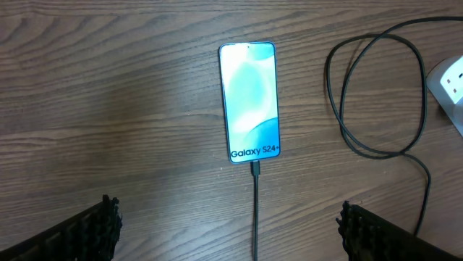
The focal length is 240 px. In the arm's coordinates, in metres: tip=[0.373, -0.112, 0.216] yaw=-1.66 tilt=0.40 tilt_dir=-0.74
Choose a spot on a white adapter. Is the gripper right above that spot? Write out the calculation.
White adapter: pixel (444, 80)
Going straight down, the gripper lands at: (189, 132)
Error right in the picture ≈ 0.395 m
Error up in the picture ≈ 0.078 m
Picture right, in the arm's axes = (cos(yaw), sin(yaw)) = (cos(-1.66), sin(-1.66)) = (-0.089, -0.996)
Picture up, in the arm's axes = (-sin(yaw), cos(yaw)) = (0.996, -0.089)
Move = error right × picture right + error up × picture up = 0.395 × (-0.089, -0.996) + 0.078 × (0.996, -0.089) = (0.043, -0.400) m
Target = tip + move = (0.373, -0.112) + (0.043, -0.400) = (0.416, -0.512) m
Distance to move = √(0.043² + (-0.400)²) = 0.402 m
Lined up (within 0.02 m)? 0.402 ≥ 0.02, so no
